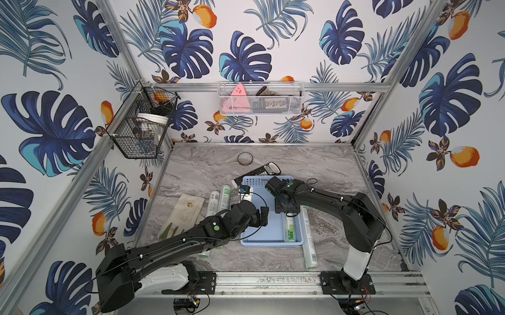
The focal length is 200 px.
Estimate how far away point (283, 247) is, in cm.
84.4
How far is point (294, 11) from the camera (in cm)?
74.0
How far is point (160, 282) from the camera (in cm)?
54.0
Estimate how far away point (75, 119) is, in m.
0.61
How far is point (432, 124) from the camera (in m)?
0.74
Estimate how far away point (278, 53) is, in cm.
85.4
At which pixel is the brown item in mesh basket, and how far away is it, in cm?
(264, 91), 91.6 cm
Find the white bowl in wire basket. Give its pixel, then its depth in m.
(143, 120), 0.794 m
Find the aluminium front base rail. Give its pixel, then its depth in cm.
(397, 283), 77.4 cm
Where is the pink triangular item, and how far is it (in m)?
(238, 102), 0.886 m
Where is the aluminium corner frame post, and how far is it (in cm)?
(434, 11), 71.2 cm
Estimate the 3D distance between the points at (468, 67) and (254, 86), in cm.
74.4
